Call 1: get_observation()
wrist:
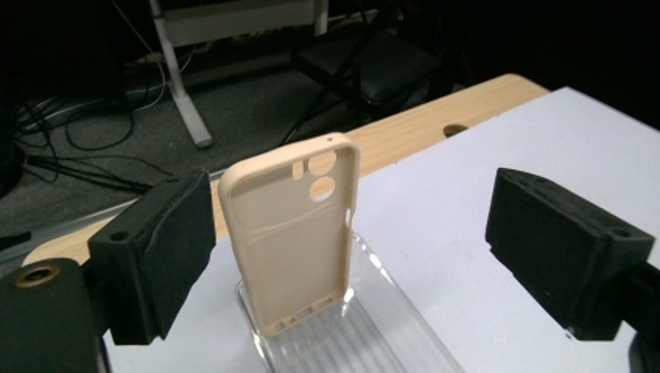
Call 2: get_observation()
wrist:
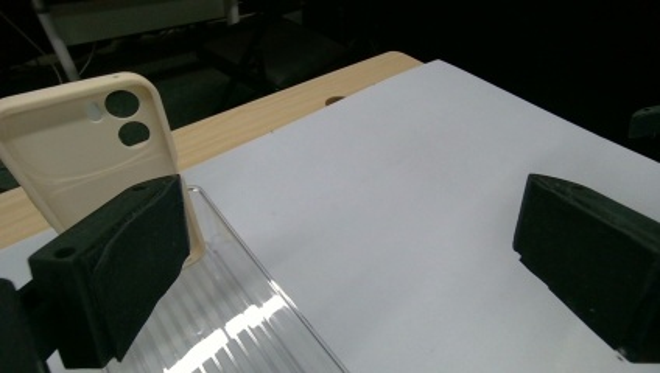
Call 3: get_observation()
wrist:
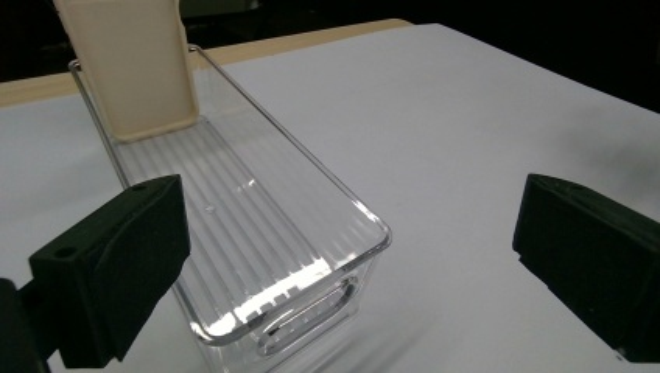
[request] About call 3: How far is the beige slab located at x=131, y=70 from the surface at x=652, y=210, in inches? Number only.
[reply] 19.4
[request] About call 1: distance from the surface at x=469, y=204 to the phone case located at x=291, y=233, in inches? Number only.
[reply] 9.8
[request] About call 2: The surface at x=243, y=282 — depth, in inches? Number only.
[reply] 11.4
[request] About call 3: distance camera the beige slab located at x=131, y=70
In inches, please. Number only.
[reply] 10.8
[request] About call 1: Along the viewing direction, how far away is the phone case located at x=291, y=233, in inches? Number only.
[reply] 8.6
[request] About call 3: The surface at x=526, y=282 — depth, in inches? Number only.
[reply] 9.7
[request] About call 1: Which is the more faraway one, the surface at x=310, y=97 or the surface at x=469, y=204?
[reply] surface at x=310, y=97
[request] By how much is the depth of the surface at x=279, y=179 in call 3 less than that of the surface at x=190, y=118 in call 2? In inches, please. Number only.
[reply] 45.3
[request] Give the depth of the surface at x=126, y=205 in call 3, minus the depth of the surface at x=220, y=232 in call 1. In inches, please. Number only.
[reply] -10.6
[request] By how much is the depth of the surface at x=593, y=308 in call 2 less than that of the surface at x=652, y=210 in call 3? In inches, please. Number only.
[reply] 10.0
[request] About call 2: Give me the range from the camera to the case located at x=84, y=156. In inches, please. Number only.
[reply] 7.8
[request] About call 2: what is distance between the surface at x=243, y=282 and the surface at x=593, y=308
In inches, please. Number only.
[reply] 10.3
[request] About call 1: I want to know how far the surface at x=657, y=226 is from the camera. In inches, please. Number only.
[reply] 14.9
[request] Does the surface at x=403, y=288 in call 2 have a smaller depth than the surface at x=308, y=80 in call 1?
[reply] yes
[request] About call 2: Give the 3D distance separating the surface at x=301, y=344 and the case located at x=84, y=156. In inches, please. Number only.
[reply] 7.7
